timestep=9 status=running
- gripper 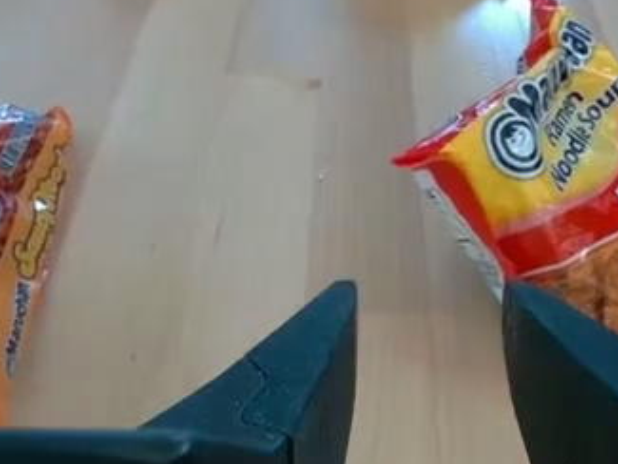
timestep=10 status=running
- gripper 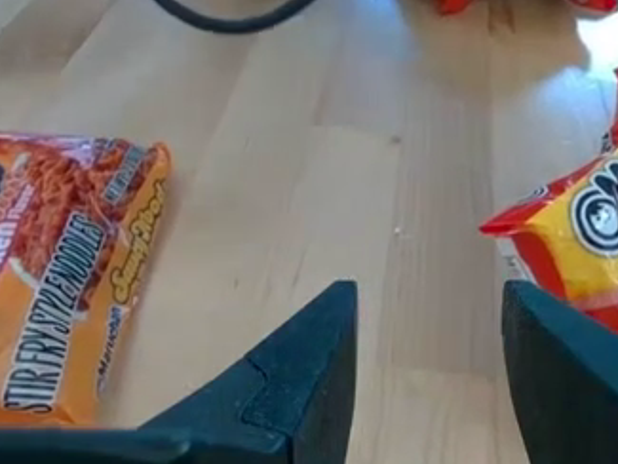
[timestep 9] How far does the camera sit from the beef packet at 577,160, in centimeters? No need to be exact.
21 cm

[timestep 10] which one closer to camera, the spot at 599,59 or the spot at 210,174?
the spot at 210,174

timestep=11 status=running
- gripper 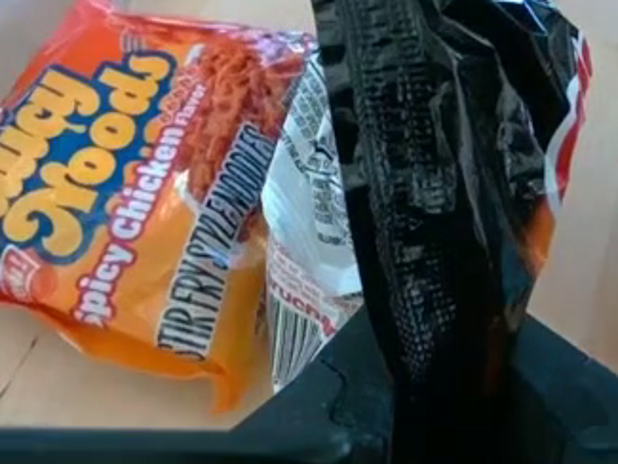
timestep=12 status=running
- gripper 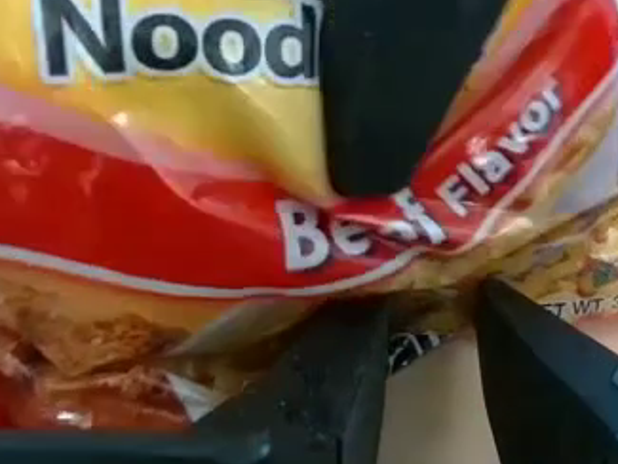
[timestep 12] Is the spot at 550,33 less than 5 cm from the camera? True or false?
false

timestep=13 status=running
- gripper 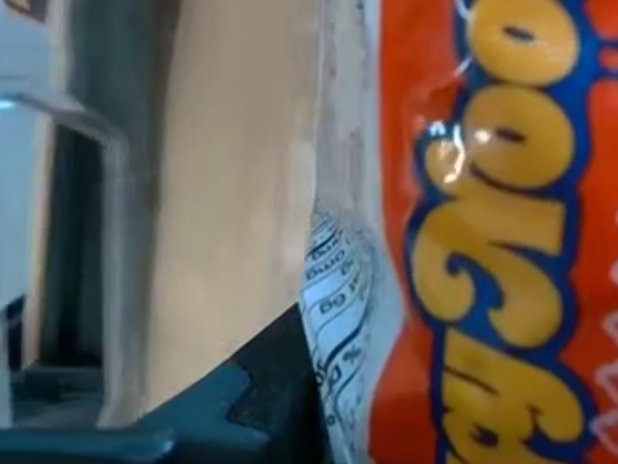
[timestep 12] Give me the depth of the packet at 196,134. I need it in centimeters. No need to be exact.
7 cm

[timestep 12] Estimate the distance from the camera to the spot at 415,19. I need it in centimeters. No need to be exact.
7 cm

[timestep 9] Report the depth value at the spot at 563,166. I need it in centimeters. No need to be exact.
20 cm

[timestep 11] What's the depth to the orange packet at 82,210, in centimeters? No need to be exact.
18 cm

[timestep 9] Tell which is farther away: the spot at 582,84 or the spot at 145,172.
the spot at 145,172

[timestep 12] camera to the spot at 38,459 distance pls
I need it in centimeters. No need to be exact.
4 cm

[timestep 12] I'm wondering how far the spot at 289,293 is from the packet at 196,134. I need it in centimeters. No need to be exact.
2 cm

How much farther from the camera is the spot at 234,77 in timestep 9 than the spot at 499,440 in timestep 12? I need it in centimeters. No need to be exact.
22 cm

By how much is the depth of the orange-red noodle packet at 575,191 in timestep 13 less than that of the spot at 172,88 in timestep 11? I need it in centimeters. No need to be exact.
15 cm

